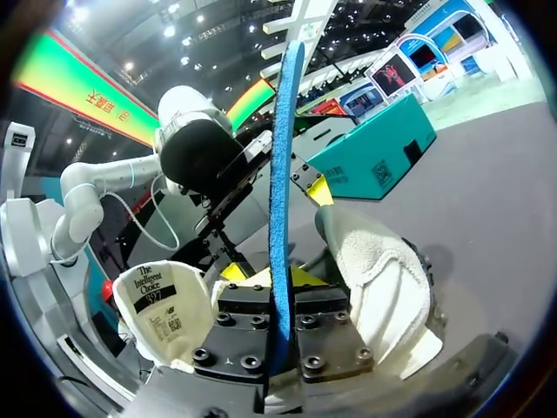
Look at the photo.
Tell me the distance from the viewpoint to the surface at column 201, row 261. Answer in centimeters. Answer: 245 cm.
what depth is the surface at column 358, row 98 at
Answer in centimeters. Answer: 601 cm.
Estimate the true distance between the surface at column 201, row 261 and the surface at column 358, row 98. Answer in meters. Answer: 7.38 m.
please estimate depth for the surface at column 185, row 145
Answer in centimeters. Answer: 13 cm.
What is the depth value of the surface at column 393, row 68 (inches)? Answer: 164 in.
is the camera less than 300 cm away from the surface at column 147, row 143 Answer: No.
